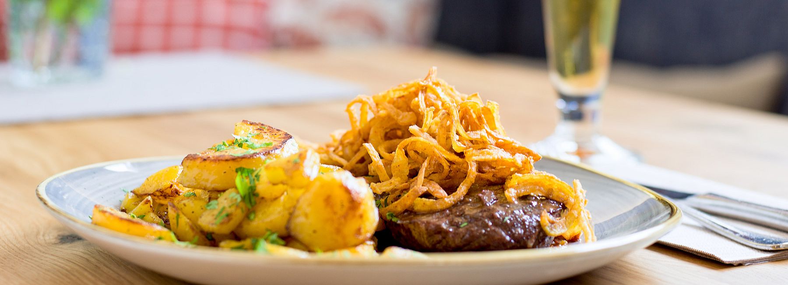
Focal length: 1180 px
[request] What's the depth to the roasted potato slice located at x=236, y=156?
A) 28.8 cm
B) 11.5 cm
C) 18.2 cm
D) 45.6 cm
[reply] D
[request] From the viewpoint of this shot, is the glass stem under 50 cm away?
A) Yes
B) No
[reply] B
[request] please estimate depth for the steak located at x=476, y=224
A) 45.8 cm
B) 25.4 cm
[reply] A
[request] What is the distance between the roasted potato slice located at x=236, y=156 and the steak located at x=476, y=224, measured point to point?
A) 9.7 cm
B) 32.1 cm
C) 17.7 cm
[reply] A
[request] Need the farther of point x=32, y=53 and the crispy fried onion located at x=426, y=145 from the camera.
A) the crispy fried onion located at x=426, y=145
B) point x=32, y=53
[reply] B
